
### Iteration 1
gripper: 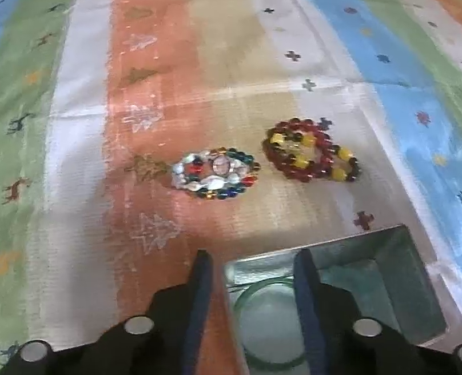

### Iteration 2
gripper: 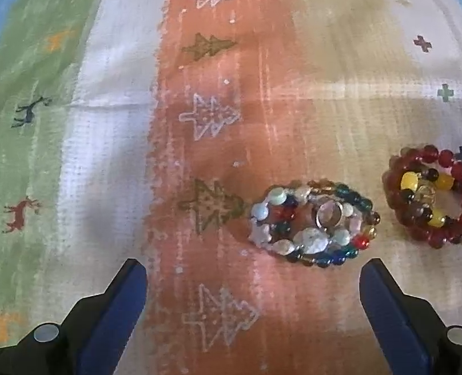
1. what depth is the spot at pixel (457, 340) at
7 cm.
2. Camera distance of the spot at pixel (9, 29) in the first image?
43 cm.
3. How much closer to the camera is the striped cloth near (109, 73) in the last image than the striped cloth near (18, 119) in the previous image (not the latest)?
8 cm.
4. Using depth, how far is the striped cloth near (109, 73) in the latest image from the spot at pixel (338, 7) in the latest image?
21 cm.
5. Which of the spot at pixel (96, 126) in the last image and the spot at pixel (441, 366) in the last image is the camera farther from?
The spot at pixel (96, 126) in the last image.
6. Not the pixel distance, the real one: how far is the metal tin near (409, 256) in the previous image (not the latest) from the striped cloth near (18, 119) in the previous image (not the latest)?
41 cm.
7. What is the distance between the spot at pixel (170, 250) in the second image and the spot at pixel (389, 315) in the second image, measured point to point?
14 cm.
